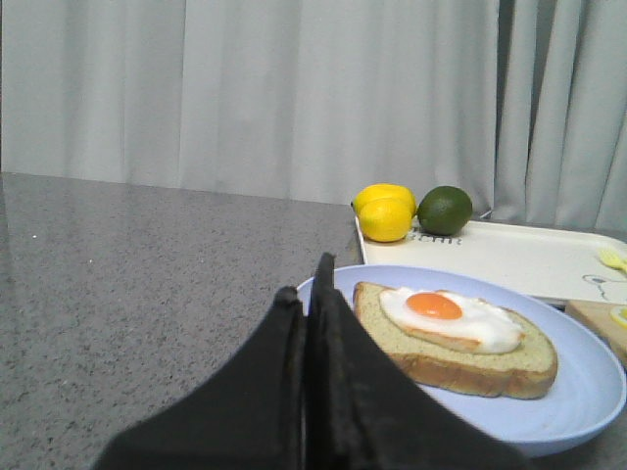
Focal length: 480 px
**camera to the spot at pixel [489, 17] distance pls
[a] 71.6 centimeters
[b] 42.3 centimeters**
a

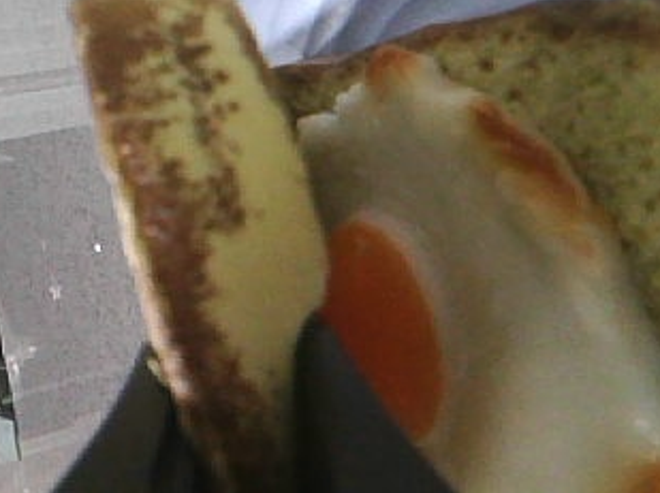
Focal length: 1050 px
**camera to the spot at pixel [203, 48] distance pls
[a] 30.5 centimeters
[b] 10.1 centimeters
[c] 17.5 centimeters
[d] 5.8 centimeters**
b

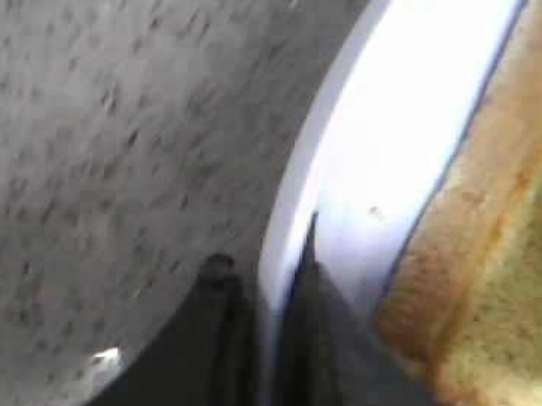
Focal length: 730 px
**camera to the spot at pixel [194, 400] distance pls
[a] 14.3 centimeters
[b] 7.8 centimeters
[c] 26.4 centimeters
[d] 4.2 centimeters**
b

